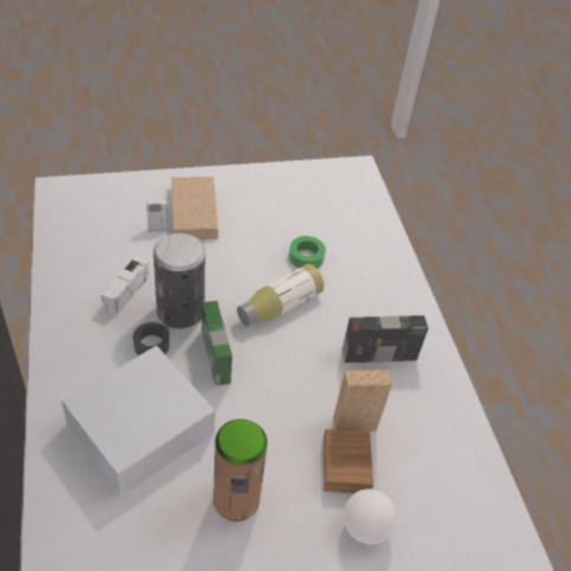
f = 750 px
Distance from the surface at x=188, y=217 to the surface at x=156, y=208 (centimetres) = 5
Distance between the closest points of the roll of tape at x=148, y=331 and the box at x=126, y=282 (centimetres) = 5
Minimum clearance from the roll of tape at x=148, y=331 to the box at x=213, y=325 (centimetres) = 4
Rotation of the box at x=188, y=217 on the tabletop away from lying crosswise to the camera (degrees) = 83
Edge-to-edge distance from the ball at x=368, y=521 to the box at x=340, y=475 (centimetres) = 1
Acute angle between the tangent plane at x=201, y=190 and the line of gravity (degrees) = 90
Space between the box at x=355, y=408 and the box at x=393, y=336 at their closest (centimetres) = 8
